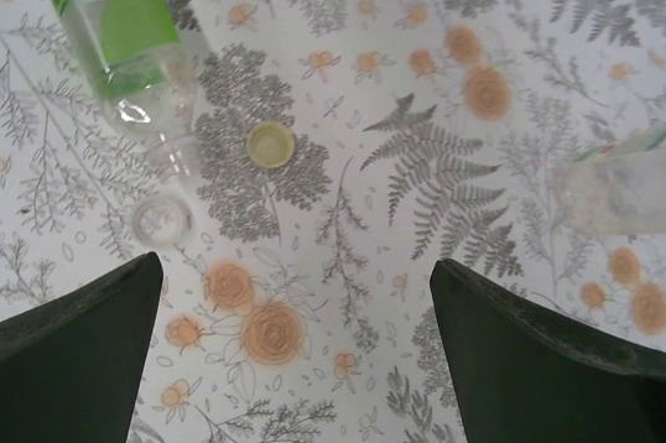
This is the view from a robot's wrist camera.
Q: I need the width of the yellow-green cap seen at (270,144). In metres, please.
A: 0.032 m, roughly.
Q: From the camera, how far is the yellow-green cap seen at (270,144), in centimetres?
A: It's about 32.4 cm away.
